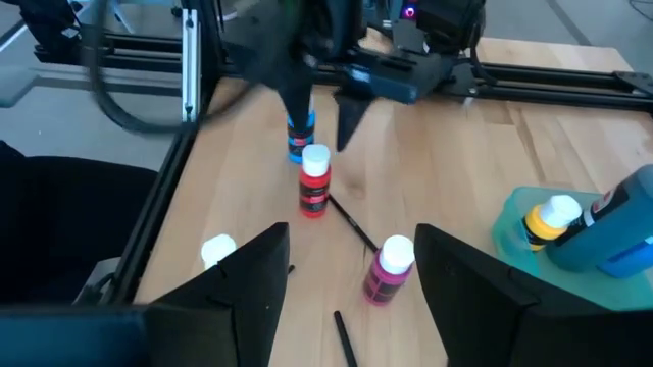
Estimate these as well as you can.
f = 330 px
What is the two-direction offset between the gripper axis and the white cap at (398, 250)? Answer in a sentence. The in-plane displacement from the gripper axis to the white cap at (398, 250) amounts to 1.9 inches right and 3.6 inches down.
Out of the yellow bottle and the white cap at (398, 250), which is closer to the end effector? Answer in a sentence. Measured against the yellow bottle and the white cap at (398, 250), the gripper tips sit closer to the white cap.
